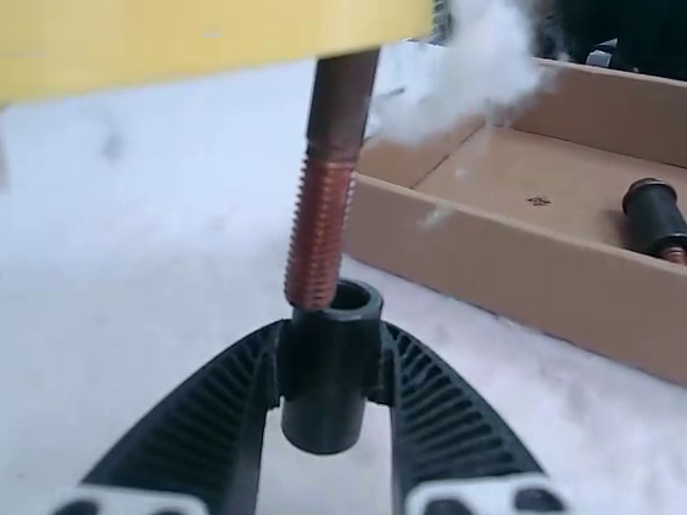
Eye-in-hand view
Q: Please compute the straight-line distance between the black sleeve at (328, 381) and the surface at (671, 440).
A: I'd say 10.9 centimetres.
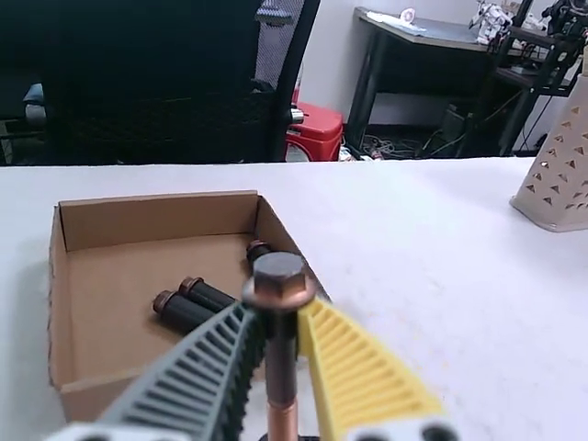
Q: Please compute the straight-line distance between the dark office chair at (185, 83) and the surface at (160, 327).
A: I'd say 52.1 centimetres.
